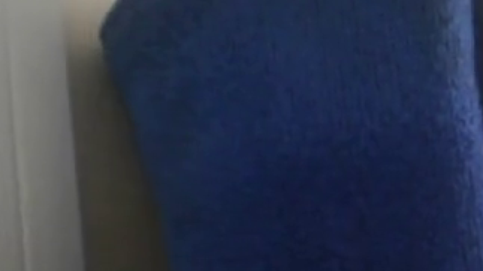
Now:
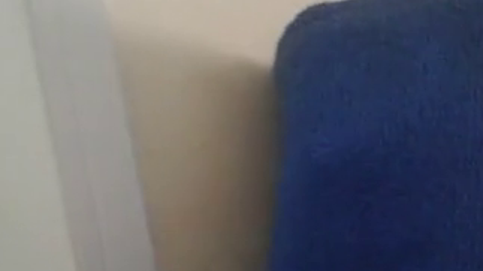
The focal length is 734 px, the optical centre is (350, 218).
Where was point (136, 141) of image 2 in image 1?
[78, 155]
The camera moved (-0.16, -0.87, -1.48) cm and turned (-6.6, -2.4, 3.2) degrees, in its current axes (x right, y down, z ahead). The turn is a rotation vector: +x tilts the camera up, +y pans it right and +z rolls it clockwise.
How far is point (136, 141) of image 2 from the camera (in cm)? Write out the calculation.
Match in image 1: (78, 155)
Lens distortion: small
Corrected for the turn = (78, 155) rotated by (6.6, 2.4, -3.2) degrees = (103, 85)
Shift in y = 85 - 141 = -56 px
Pixels from centre = 85 - 218 = -133 px
Depth = (focal length * move down - pixels from centre * move ahead) / shift = (734 * (-0.87) - (-133) * (-1.48)) / (-56) = (-638.58 - 196.84) / (-56) = -835.42 / (-56) = 14.9 cm
